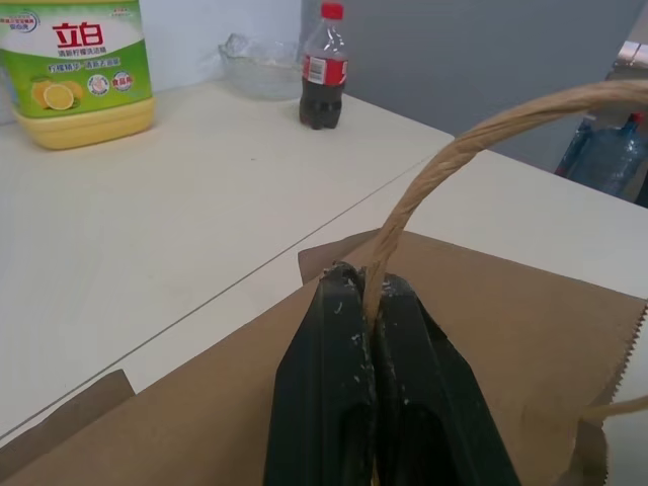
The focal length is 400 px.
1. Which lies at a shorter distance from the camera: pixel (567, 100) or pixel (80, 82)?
Pixel (567, 100)
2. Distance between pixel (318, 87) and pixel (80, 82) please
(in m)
Approximately 0.276 m
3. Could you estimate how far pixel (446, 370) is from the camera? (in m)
Approximately 0.063 m
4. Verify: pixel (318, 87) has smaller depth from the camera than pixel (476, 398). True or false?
False
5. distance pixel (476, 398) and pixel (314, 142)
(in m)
Approximately 0.511 m
